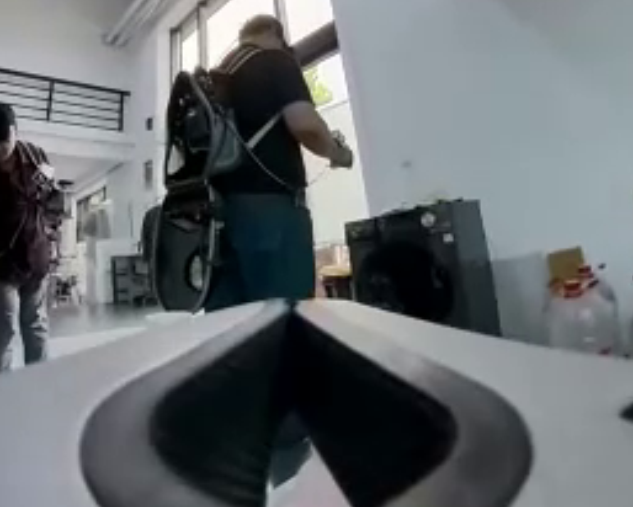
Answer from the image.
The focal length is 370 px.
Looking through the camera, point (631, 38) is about 1.54 m away.
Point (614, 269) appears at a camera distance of 1.91 m.
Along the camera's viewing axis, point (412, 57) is 2.45 m out.
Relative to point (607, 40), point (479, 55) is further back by 0.51 m.
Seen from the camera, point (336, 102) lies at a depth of 3.46 m.
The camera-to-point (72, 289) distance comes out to 6.58 m.
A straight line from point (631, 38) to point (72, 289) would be 8.45 m long.
